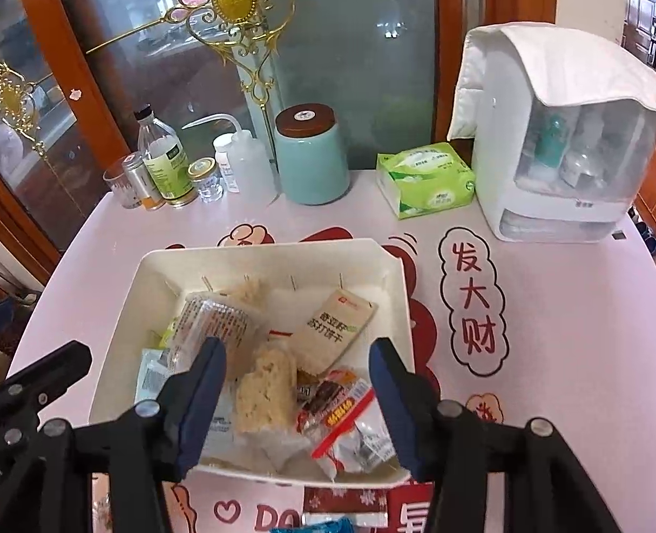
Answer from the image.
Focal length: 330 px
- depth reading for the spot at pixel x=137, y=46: 0.40 meters.
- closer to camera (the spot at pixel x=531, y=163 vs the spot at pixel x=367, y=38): The spot at pixel x=531, y=163.
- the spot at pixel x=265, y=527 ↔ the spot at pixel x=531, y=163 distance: 0.51 meters.
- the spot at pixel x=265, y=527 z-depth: 0.25 meters.
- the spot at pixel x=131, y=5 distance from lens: 0.33 meters.
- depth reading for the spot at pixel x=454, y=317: 0.38 meters.
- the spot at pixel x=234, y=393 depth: 0.31 meters.
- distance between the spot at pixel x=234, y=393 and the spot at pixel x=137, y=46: 0.56 meters.
